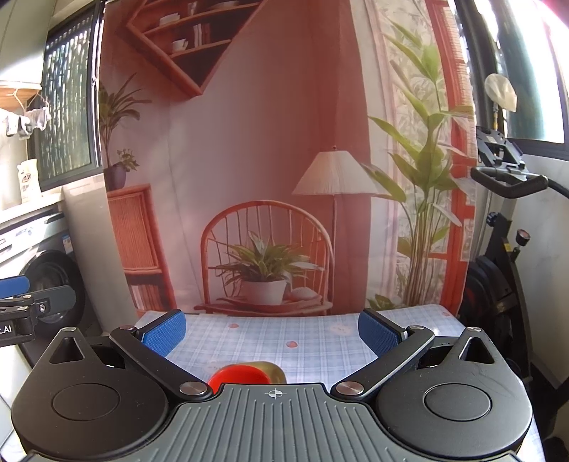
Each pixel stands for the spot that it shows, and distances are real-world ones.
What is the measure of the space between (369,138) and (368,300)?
52.7cm

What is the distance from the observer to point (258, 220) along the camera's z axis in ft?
2.582

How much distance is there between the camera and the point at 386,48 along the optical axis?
56.3 centimetres

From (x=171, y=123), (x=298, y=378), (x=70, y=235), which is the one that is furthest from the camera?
(x=70, y=235)

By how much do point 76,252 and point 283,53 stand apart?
62.06 inches

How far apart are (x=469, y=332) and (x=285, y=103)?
73.0 cm

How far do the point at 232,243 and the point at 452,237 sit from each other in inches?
28.65

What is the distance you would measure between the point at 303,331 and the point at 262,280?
0.229 metres

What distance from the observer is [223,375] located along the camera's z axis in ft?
1.498

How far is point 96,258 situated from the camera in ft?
4.476

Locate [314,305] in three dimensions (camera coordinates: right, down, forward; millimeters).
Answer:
(142, 194, 880)

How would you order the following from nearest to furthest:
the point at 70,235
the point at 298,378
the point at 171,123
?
the point at 298,378 → the point at 171,123 → the point at 70,235

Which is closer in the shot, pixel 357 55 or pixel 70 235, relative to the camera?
pixel 357 55

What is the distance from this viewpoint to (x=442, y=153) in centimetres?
65.5

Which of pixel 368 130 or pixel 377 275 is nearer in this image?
pixel 368 130

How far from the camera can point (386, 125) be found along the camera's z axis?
2.139ft

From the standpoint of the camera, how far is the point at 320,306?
88.2 cm

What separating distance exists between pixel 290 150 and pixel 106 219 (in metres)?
1.128

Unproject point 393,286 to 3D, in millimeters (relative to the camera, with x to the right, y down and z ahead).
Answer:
(410, 128, 831)

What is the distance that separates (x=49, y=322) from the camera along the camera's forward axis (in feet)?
3.390

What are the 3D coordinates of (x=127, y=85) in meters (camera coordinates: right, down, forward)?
(-0.478, -0.542, 0.666)

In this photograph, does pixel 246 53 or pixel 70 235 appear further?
pixel 70 235

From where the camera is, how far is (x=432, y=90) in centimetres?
59.1
